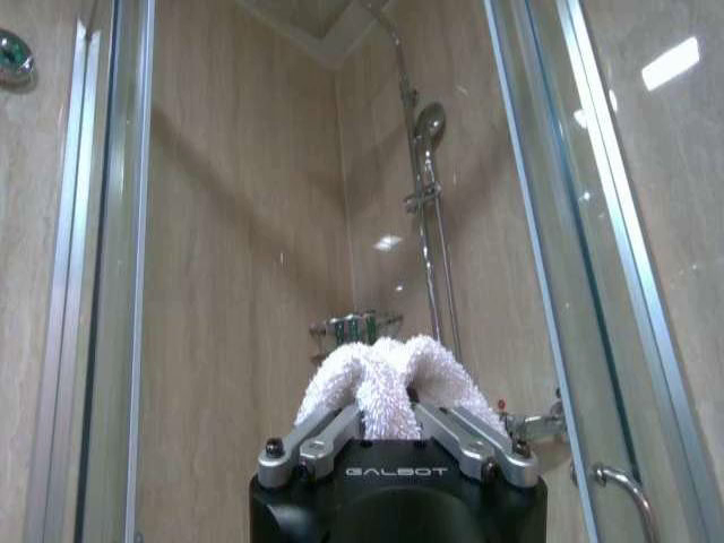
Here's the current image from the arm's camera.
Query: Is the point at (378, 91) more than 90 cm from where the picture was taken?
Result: yep
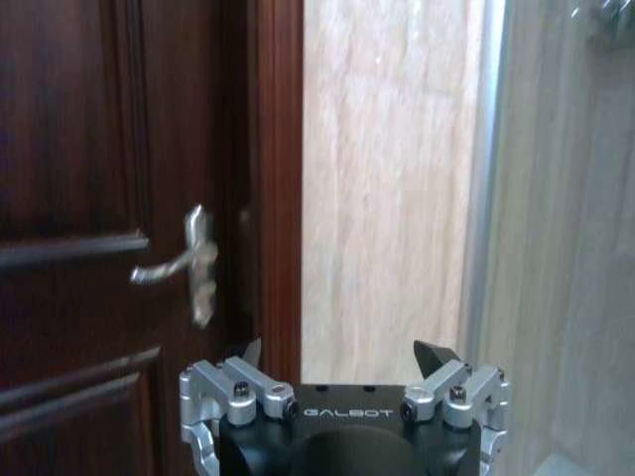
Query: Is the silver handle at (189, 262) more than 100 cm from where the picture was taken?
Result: nope
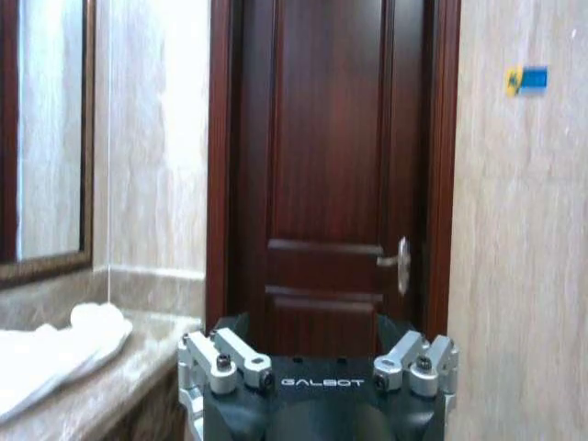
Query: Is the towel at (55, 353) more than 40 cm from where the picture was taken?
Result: yep
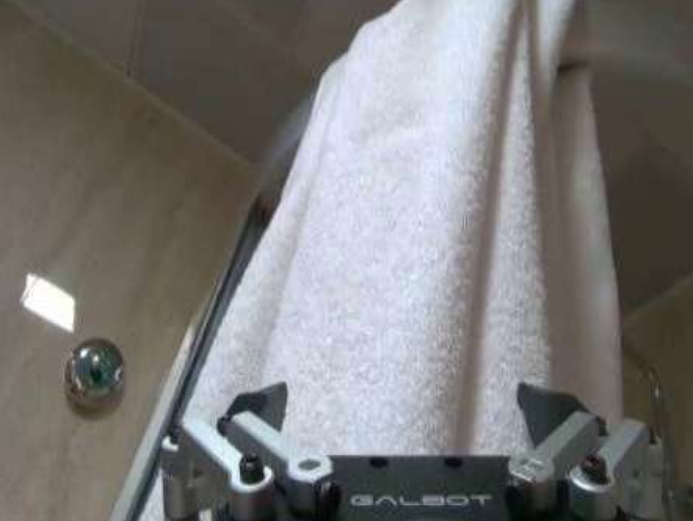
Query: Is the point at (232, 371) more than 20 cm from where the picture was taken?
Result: yep
